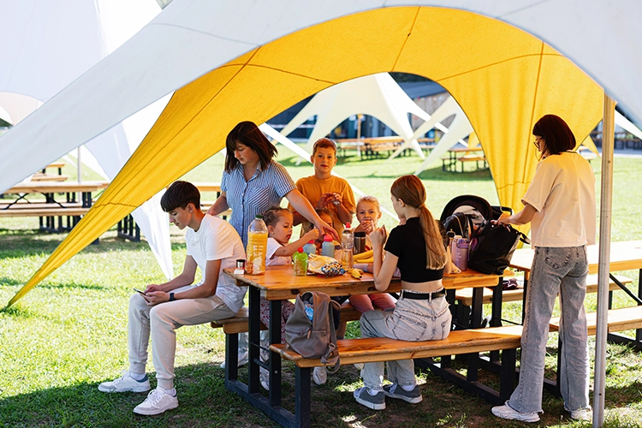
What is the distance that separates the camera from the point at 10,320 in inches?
249

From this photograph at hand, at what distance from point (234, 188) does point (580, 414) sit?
8.28ft

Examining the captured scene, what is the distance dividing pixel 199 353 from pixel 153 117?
9.65 feet

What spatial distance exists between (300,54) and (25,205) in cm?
713

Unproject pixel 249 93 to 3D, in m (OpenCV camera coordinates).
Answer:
(-0.49, -0.82, 5.23)

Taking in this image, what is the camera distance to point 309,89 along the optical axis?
558 centimetres

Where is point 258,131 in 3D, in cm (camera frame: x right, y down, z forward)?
(-40, -53, 490)

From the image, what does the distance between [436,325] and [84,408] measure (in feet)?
6.77

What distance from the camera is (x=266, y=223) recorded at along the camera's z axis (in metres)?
4.84

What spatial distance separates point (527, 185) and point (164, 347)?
3.93m

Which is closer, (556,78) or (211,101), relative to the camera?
(211,101)

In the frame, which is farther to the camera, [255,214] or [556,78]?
[556,78]

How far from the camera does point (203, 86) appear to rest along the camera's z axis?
4.72 m

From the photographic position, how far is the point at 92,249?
32.6 feet

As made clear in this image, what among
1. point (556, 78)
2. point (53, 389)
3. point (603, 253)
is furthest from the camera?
point (556, 78)

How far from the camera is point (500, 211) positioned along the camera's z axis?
196 inches

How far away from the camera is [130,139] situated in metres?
7.59

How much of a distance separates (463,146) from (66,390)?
917 inches

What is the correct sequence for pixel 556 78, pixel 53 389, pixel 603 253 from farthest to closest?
pixel 556 78
pixel 53 389
pixel 603 253

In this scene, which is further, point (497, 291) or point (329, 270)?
point (497, 291)

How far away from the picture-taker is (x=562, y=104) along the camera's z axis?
21.3 feet

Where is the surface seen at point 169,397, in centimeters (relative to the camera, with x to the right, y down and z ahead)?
(-86, 104, 437)

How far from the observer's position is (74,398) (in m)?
4.57
